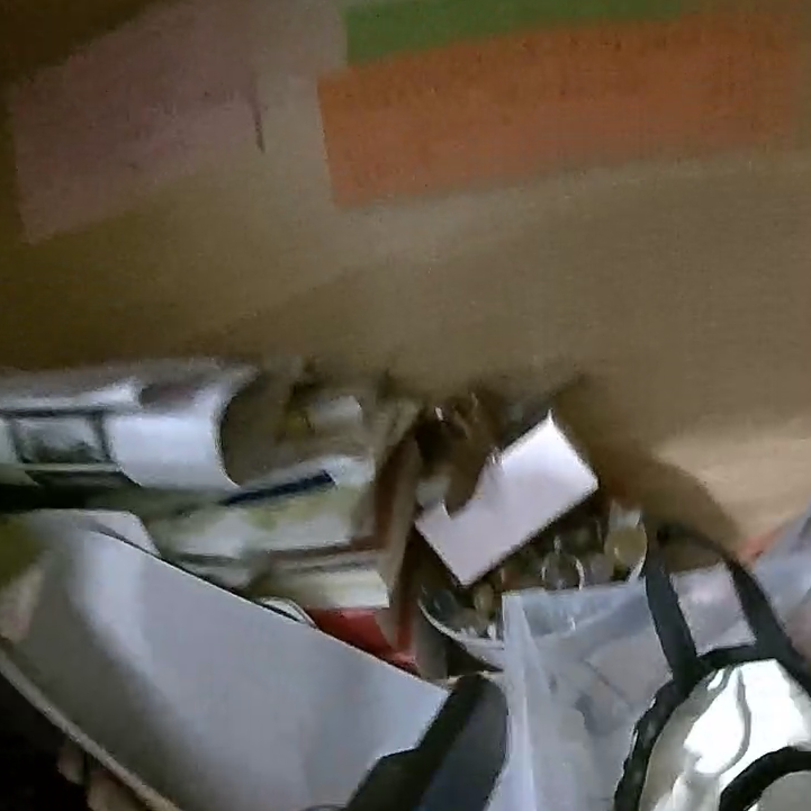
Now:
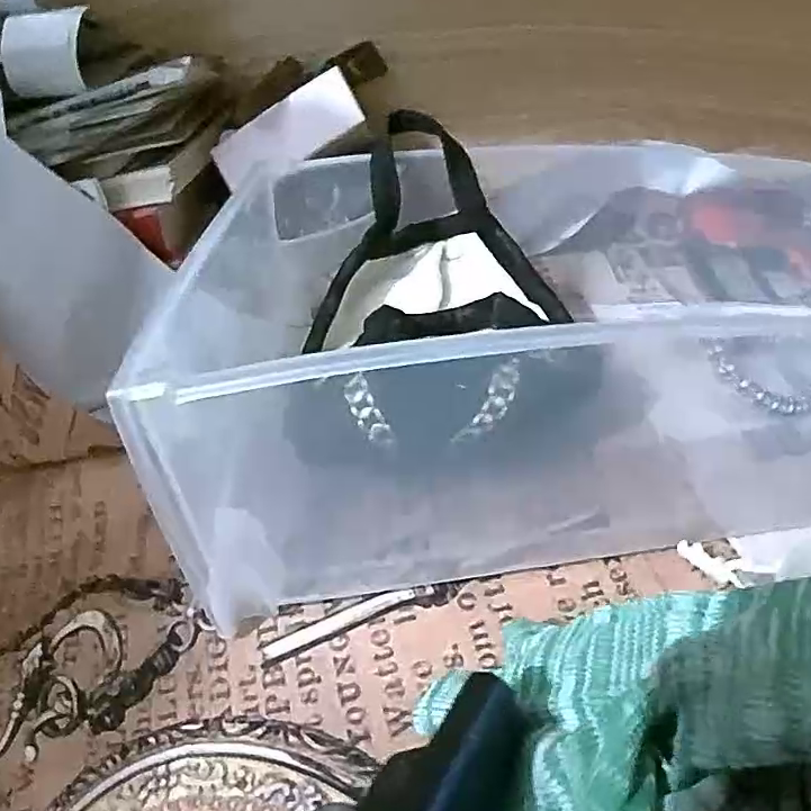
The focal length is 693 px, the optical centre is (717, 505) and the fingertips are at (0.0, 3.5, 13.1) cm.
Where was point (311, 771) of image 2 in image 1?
out of view
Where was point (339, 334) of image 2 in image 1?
[648, 804]
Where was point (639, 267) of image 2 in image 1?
out of view
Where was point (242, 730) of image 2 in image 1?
out of view
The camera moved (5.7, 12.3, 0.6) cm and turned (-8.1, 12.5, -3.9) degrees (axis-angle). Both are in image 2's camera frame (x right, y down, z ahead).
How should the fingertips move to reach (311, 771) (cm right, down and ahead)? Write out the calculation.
In image 1: out of view, so can't triangulate
Depth by eye ≈ 12.9 cm
Right of the camera ≈ -9.2 cm
Down from the camera ≈ 6.0 cm
From the fingertips = (right, down, depth) − fingertips = (-9.2, 6.0, 12.9) − (0.0, 3.5, 13.1) = (-9.2, 2.5, -0.2) cm
Between the fingers? no
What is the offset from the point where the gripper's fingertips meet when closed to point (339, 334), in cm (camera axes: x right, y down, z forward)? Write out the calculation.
In image 1: (648, 804)
Lens distortion: too large to triangulate
Depth by eye ≈ 21.1 cm
Right of the camera ≈ -13.2 cm
Down from the camera ≈ -6.0 cm
From the fingertips = (right, down, depth) − fingertips = (-13.2, -6.0, 21.1) − (0.0, 3.5, 13.1) = (-13.2, -9.5, 8.0) cm
Between the fingers? no
